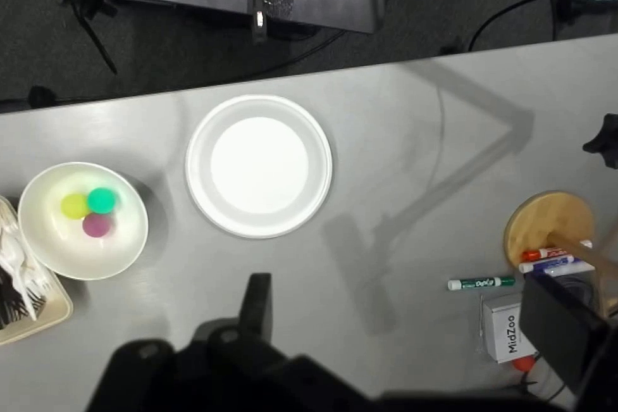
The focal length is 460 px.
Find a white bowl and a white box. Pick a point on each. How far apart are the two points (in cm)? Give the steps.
White bowl: pixel (79, 255), depth ≈ 70.6 cm
White box: pixel (508, 328), depth ≈ 81.5 cm
Offset in the image plane ≈ 71.4 cm
Depth offset = 81.5 - 70.6 = 10.9 cm
Total distance = √(offset in the image plane² + depth offset²) = √(71.4² + 10.9²) = 72.2 cm
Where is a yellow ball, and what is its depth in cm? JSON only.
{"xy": [74, 206], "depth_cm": 68.9}
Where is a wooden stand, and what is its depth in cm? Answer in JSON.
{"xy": [549, 215], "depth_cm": 80.8}
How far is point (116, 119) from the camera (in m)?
0.695
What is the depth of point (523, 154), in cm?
77.7
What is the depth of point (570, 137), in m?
0.778
